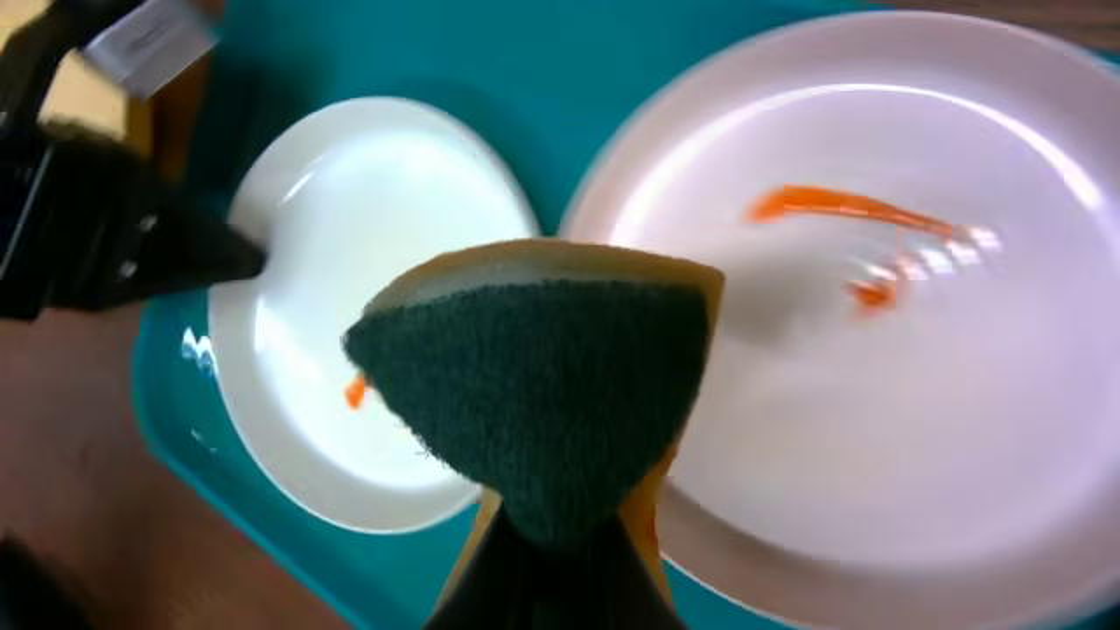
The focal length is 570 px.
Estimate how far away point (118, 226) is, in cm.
21.6
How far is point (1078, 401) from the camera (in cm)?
16.1
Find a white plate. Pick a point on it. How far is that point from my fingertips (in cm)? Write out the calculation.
Where the fingertips would meet: at (553, 521), depth: about 9.5 cm
White plate: at (378, 189), depth: about 26.0 cm
Ahead = object depth - fingertip depth = 26.0 - 9.5 = 16.5 cm
Right of the fingertips: about -8.1 cm
Down from the fingertips: about -9.1 cm
Total distance = sqrt(ahead^2 + right^2 + down^2) = sqrt(16.5^2 + (-8.1)^2 + (-9.1)^2) = 20.5 cm
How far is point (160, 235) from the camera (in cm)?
23.4
